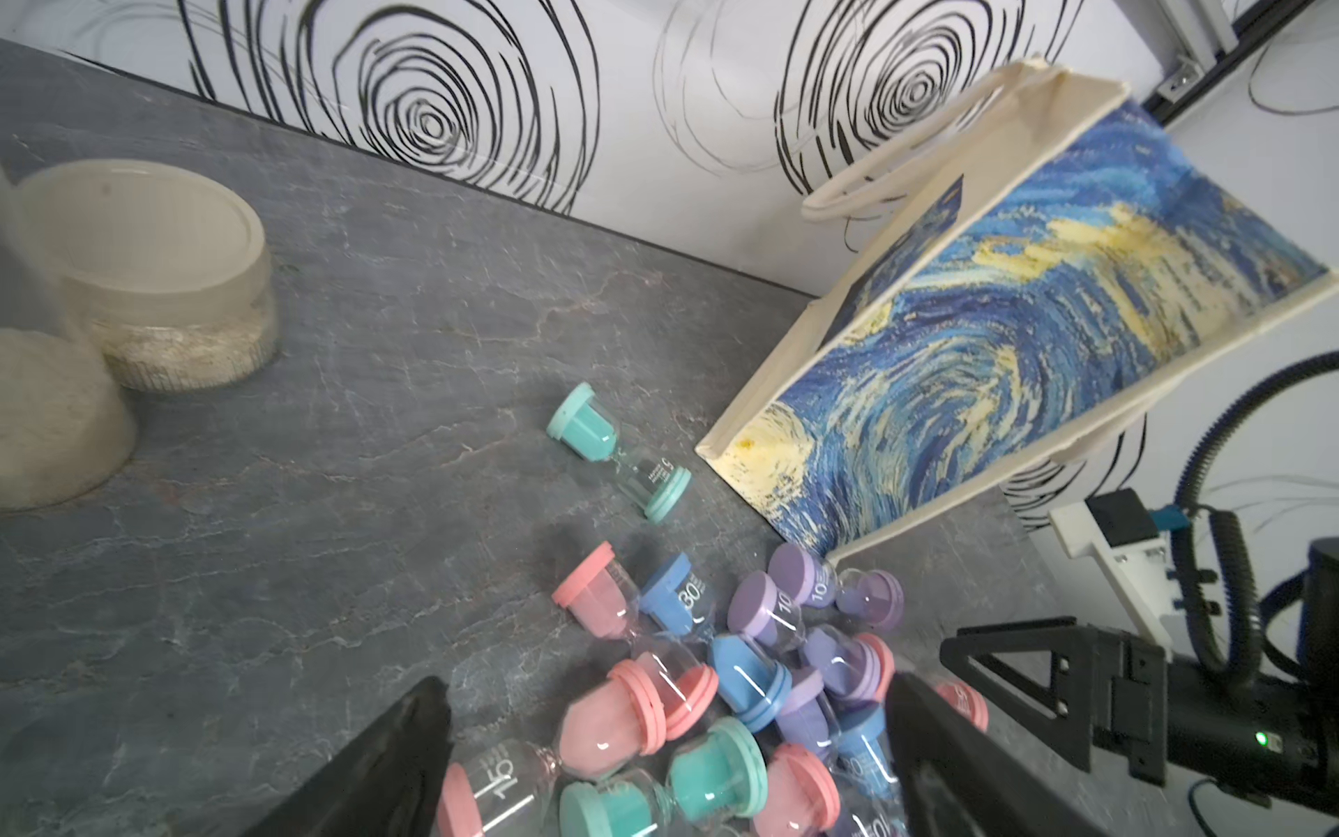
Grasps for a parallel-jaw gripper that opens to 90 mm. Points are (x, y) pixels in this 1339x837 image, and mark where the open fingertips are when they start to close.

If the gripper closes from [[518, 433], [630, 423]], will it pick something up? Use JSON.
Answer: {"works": true}

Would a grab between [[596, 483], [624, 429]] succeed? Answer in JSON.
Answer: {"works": true}

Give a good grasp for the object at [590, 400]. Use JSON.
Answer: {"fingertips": [[596, 484], [626, 443]]}

